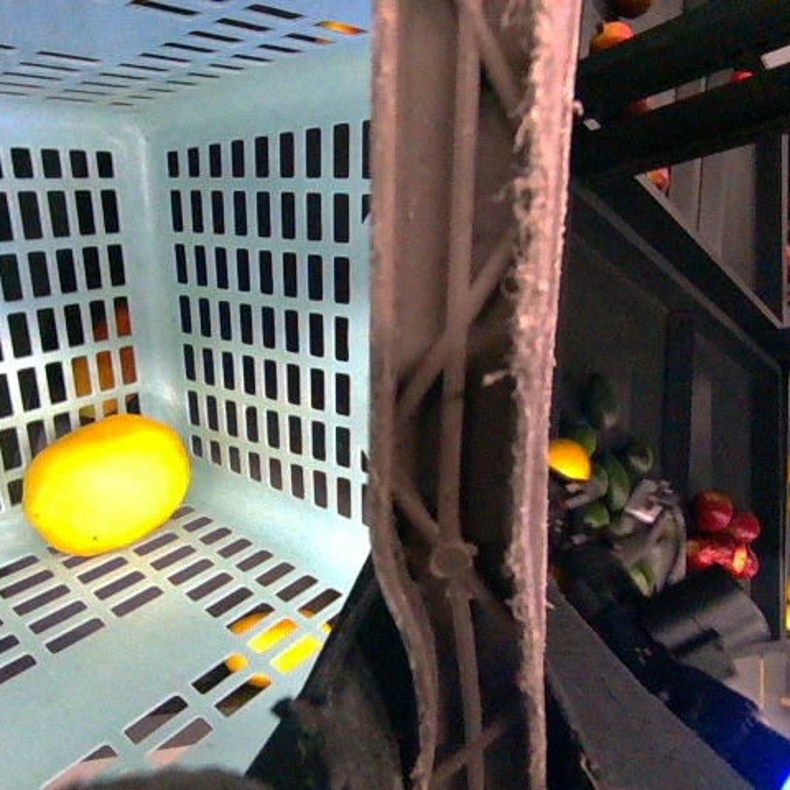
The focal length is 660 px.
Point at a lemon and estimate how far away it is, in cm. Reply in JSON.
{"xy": [106, 479], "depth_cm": 30.4}
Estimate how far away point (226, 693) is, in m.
0.249
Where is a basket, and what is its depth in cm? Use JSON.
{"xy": [259, 247], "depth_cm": 29.8}
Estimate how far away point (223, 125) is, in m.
0.289
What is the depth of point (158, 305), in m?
0.347
